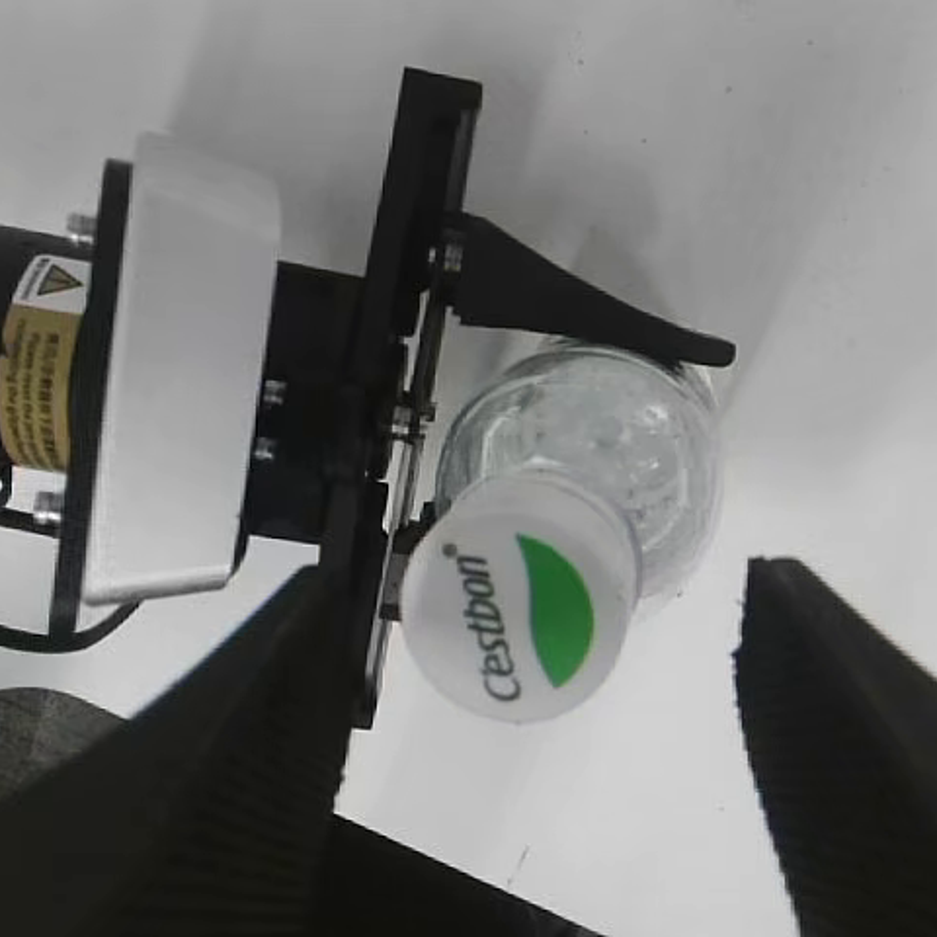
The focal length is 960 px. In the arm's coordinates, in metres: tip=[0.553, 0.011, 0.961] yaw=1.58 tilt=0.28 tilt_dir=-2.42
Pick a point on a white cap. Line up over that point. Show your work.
White cap: pixel (520, 590)
Going straight down, the gripper lands at: (554, 618)
Offset right in the image ≈ -0.005 m
Offset up in the image ≈ 0.003 m
Image right, in the arm's axes = (cos(yaw), sin(yaw)) = (cos(1.58), sin(1.58)) = (-0.009, 1.000)
Image up, in the arm's axes = (-sin(yaw), cos(yaw)) = (-1.000, -0.009)
Move = offset right · image right + offset up · image up = -0.005 · (-0.009, 1.000) + 0.003 · (-1.000, -0.009) = (-0.003, -0.005) m
New position = tip + move = (0.553, 0.011) + (-0.003, -0.005) = (0.550, 0.006) m
Distance to move = √((-0.003)² + (-0.005)²) = 0.006 m
Already lined up (within 0.02 m)? 0.006 < 0.02, so yes
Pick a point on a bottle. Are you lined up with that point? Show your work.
Bottle: pixel (598, 526)
Going straight down, the gripper lands at: (554, 618)
Offset right in the image ≈ 0.004 m
Offset up in the image ≈ 0.011 m
Image right, in the arm's axes = (cos(yaw), sin(yaw)) = (cos(1.58), sin(1.58)) = (-0.009, 1.000)
Image up, in the arm's axes = (-sin(yaw), cos(yaw)) = (-1.000, -0.009)
Move = offset right · image right + offset up · image up = 0.004 · (-0.009, 1.000) + 0.011 · (-1.000, -0.009) = (-0.011, 0.004) m
New position = tip + move = (0.553, 0.011) + (-0.011, 0.004) = (0.542, 0.015) m
Distance to move = √((-0.011)² + 0.004²) = 0.012 m
Lined up (within 0.02 m)? 0.012 < 0.02, so yes
